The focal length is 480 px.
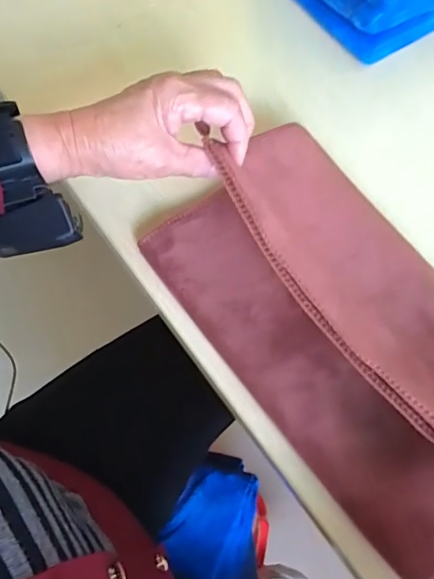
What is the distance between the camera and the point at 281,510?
0.99 m

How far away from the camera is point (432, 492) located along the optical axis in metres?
0.32

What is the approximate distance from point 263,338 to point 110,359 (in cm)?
24.7

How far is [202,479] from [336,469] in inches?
9.71

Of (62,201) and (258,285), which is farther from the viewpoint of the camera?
(258,285)

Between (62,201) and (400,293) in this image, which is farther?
(400,293)

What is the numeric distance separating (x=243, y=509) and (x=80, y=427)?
0.21 m

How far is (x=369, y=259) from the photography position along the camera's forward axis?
1.261 feet

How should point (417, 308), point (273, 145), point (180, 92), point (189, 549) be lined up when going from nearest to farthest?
1. point (180, 92)
2. point (417, 308)
3. point (273, 145)
4. point (189, 549)

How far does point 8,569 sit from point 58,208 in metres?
0.23

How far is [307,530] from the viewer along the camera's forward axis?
966mm

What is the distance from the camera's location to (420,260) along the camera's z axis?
0.39 m

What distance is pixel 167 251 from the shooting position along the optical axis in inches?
15.42

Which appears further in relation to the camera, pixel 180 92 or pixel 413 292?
pixel 413 292

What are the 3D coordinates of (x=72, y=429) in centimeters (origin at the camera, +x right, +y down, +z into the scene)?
(-16.3, 16.0, 52.6)

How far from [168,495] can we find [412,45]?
21.09 inches

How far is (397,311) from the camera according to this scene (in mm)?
365

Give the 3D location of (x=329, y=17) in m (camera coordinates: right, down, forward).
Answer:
(0.109, -0.260, 0.509)

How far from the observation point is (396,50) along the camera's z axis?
51.2 centimetres

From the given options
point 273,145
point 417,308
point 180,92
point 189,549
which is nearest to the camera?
point 180,92

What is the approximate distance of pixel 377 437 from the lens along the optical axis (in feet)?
1.12

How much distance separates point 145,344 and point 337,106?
1.071 feet

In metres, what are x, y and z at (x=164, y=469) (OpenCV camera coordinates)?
(-0.062, 0.212, 0.538)
